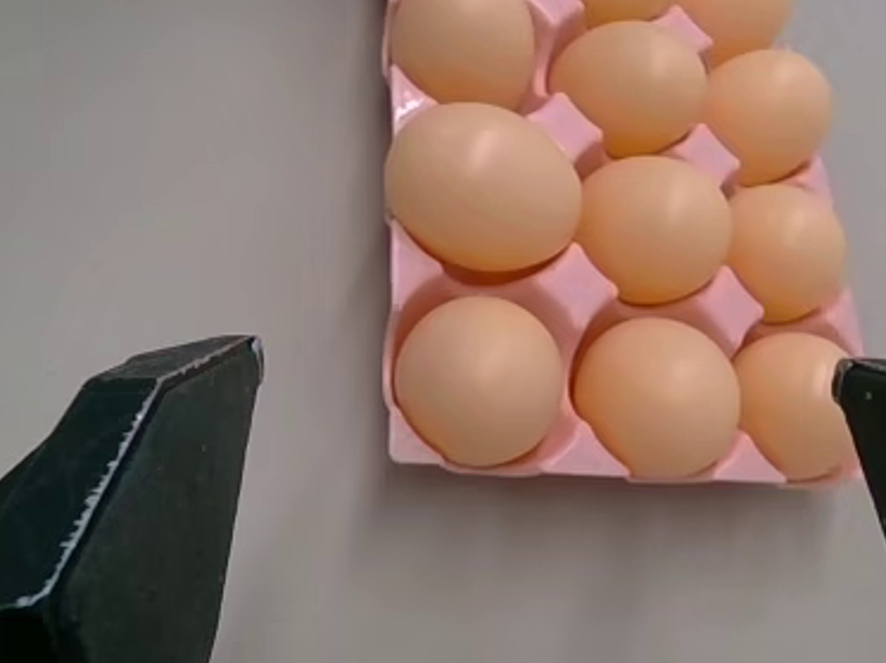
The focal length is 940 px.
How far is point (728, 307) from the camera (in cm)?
24.6
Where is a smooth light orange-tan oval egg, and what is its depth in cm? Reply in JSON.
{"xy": [459, 32], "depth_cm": 24.0}
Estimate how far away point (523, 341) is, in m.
0.21
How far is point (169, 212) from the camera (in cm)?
23.9
